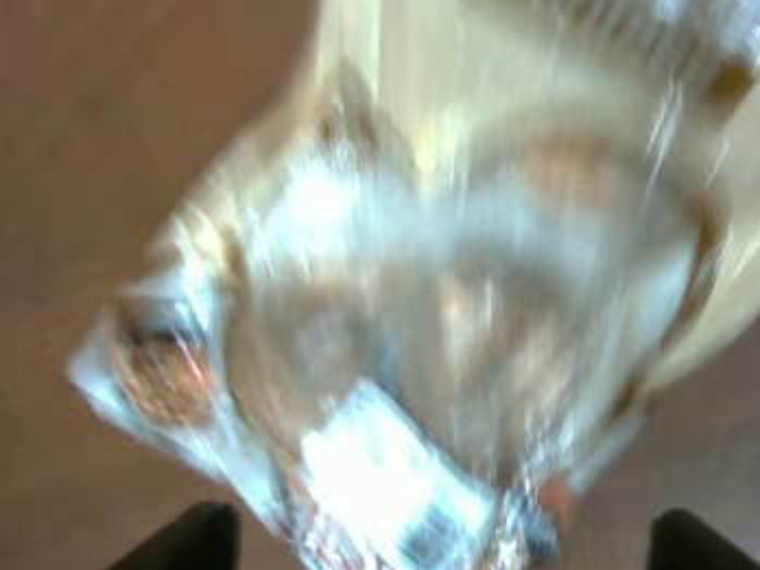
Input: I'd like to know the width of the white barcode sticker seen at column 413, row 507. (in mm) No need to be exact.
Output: approx. 54 mm
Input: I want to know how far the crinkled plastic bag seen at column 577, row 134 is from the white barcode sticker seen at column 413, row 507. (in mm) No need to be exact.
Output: approx. 106 mm
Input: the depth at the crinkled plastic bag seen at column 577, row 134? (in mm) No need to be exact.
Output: approx. 168 mm
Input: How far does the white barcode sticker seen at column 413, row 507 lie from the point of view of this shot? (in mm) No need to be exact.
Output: approx. 190 mm
